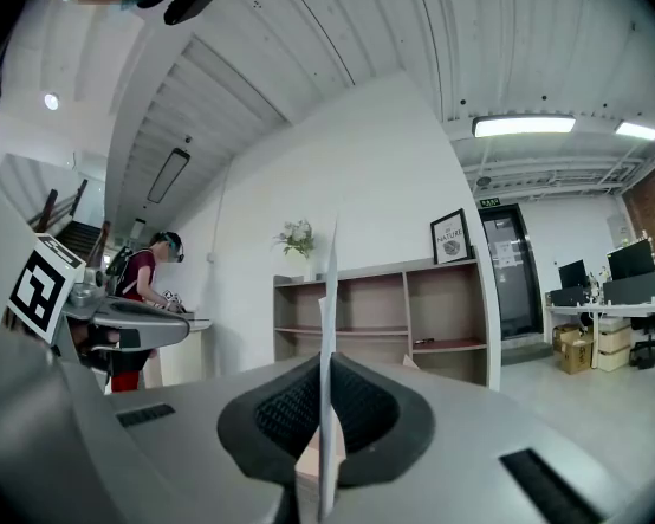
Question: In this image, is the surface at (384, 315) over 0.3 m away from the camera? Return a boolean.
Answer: true

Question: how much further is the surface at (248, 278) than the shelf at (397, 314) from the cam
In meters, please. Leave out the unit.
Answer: 0.523

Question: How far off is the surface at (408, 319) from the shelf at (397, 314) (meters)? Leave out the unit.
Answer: 0.150

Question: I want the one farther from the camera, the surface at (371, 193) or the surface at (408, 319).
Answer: surface at (371, 193)

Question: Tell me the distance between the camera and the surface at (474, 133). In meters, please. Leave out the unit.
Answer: 1.168

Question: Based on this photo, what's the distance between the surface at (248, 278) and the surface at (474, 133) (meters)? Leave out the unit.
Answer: 2.361

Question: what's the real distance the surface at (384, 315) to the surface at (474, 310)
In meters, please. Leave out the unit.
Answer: 0.370

